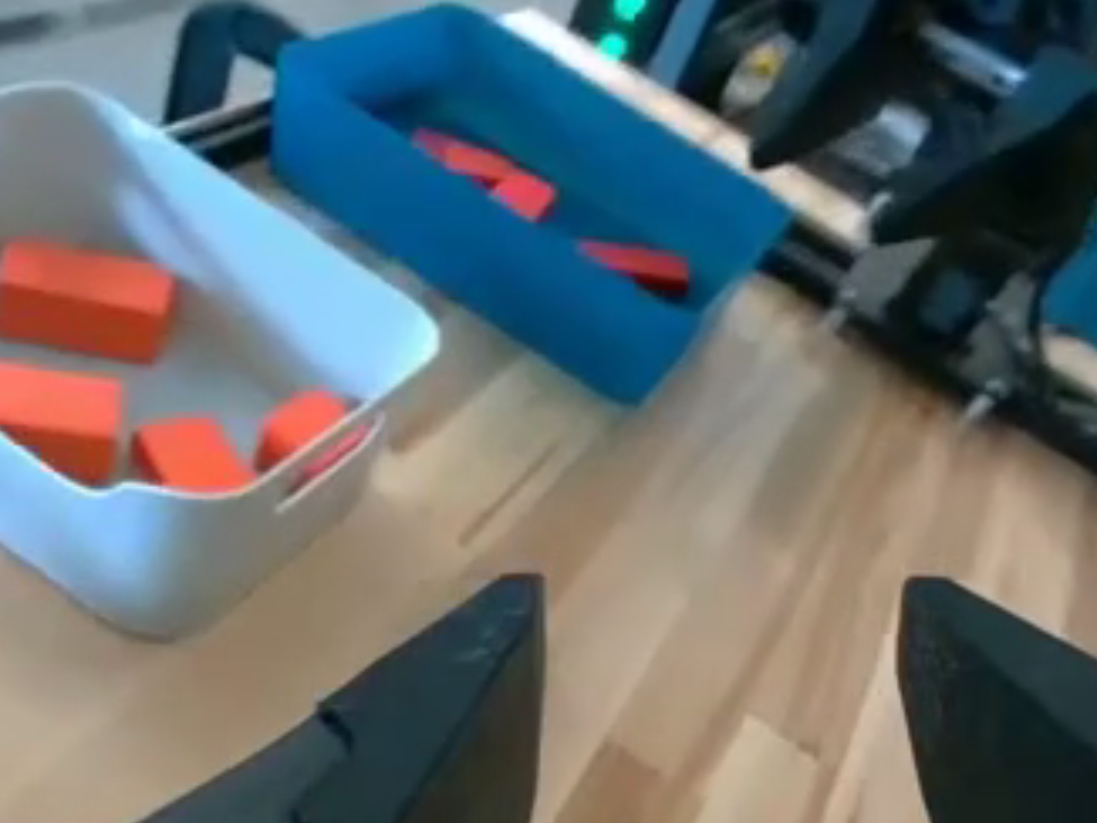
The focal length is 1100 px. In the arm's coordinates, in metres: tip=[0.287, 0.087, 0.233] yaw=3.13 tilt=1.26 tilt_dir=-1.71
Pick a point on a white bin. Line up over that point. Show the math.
White bin: at (291, 325)
Going straight down, the gripper lands: below the image
Error right in the image: about -0.082 m
Error up in the image: about 0.297 m
Image right, in the arm's axes = (cos(yaw), sin(yaw)) = (cos(3.13), sin(3.13)) = (-1.000, 0.012)
Image up, in the arm's axes = (-sin(yaw), cos(yaw)) = (-0.012, -1.000)
Move = error right * image right + error up * image up = -0.082 * (-1.000, 0.012) + 0.297 * (-0.012, -1.000) = (0.078, -0.298) m
Goal = tip + move = (0.287, 0.087) + (0.078, -0.298) = (0.365, -0.211) m
Length of the move = sqrt(0.078^2 + (-0.298)^2) = 0.308 m
Lined up before moving (within 0.02 m)? 0.308 >= 0.02, so no
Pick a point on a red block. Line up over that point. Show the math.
Red block: at (52, 409)
Going straight down, the gripper lands: below the image
Error right in the image: about -0.145 m
Error up in the image: about 0.222 m
Image right, in the arm's axes = (cos(yaw), sin(yaw)) = (cos(3.13), sin(3.13)) = (-1.000, 0.012)
Image up, in the arm's axes = (-sin(yaw), cos(yaw)) = (-0.012, -1.000)
Move = error right * image right + error up * image up = -0.145 * (-1.000, 0.012) + 0.222 * (-0.012, -1.000) = (0.142, -0.224) m
Goal = tip + move = (0.287, 0.087) + (0.142, -0.224) = (0.429, -0.137) m
Length of the move = sqrt(0.142^2 + (-0.224)^2) = 0.265 m
Lined up before moving (within 0.02 m)? 0.265 >= 0.02, so no
